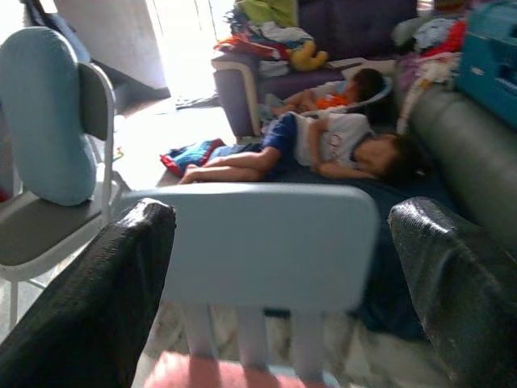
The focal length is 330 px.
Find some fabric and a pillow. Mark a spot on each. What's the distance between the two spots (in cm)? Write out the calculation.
Fabric: pixel (196, 153), depth: about 162.8 cm
Pillow: pixel (52, 155), depth: about 85.2 cm
Offset across the image: about 24.6 cm
Depth offset = 162.8 - 85.2 = 77.6 cm
Total distance = sqrt(offset across the image^2 + depth offset^2) = sqrt(24.6^2 + 77.6^2) = 81.4 cm
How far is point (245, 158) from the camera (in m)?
1.16
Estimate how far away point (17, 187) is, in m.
1.01
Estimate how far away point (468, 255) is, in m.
0.07
